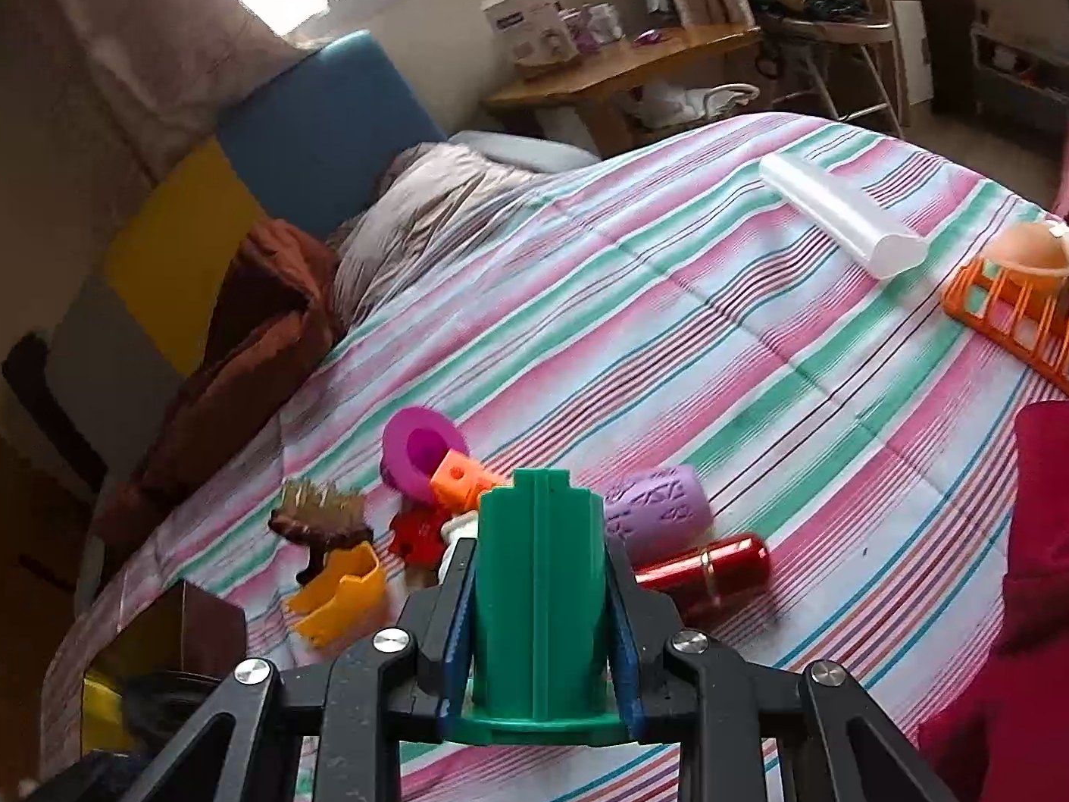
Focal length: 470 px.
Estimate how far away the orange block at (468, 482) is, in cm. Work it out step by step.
Physical size ~ 2.6 cm
Edge pixels: (451, 511), (479, 464)
Apparent size = sqrt((479 - 451)**2 + (511 - 464)**2) = 55 px
Distance from the camera = focal length * physical size / apparent size = 470 * 2.6 / 55 = 22.2 cm
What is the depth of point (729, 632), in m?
0.15
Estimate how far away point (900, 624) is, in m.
0.12
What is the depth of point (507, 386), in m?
0.29
